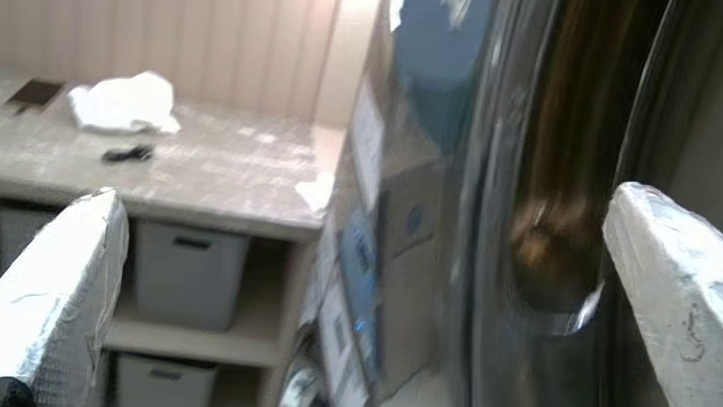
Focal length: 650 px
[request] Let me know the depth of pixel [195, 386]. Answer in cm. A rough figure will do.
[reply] 160
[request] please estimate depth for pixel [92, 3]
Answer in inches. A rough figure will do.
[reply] 58
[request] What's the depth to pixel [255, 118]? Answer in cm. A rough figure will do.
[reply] 164
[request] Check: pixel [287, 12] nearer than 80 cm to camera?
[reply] no
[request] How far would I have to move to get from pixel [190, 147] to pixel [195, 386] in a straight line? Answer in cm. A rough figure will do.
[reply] 62
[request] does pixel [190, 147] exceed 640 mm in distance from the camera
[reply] yes
